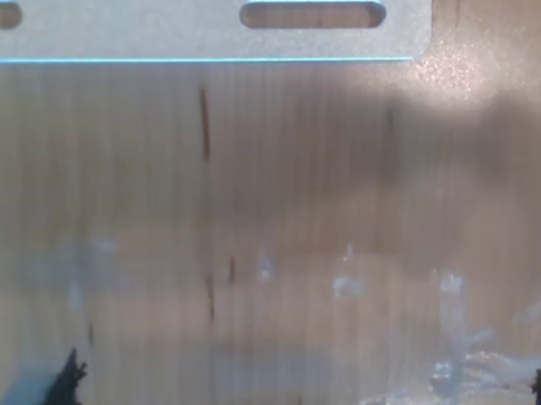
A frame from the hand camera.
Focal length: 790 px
Let me check the distance from pixel (533,151) to pixel (187,284). I need it in centimetres. Leave out the unit. Answer: 8.6
Straight-line distance, pixel (76,108) to pixel (428,258)? I need it in centimetres. Leave out the unit. Answer: 8.7
How far is pixel (428,258) from where the picture was taken? I need it in centimetres. Leave out the unit. Answer: 18.4
Now find how far pixel (438,342) is from pixel (500,382). I need it in centimetres. Leave out the unit. Answer: 1.8
